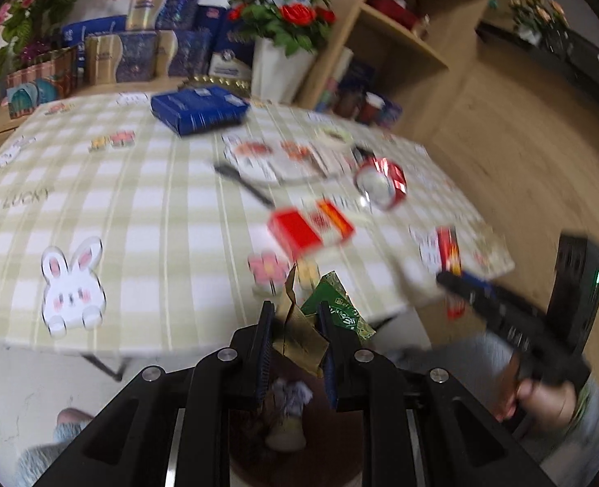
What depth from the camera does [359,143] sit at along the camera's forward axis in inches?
22.92

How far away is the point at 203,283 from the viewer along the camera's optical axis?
0.700ft

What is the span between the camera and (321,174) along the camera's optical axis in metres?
0.39

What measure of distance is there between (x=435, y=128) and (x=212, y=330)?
3.331ft

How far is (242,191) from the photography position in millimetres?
311

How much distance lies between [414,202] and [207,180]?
15.62 inches

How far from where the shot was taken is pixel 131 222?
0.22 m

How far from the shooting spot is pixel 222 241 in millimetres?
251

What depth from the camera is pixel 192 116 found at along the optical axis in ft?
1.08

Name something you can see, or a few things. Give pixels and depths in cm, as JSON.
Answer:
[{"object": "trash bin", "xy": [296, 454], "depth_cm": 40.6}, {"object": "table", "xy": [140, 224], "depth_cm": 22.4}]

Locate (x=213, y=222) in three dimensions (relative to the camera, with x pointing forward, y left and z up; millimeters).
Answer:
(262, 93, 23)

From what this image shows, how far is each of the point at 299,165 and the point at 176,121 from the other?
208 mm

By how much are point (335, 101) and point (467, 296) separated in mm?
794

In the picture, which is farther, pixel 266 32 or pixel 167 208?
pixel 266 32

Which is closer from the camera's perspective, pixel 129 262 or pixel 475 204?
pixel 129 262

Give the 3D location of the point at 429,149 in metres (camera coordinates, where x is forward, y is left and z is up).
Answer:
(0.870, -0.526, 0.377)

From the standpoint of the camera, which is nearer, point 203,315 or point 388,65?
point 203,315

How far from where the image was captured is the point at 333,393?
67 mm
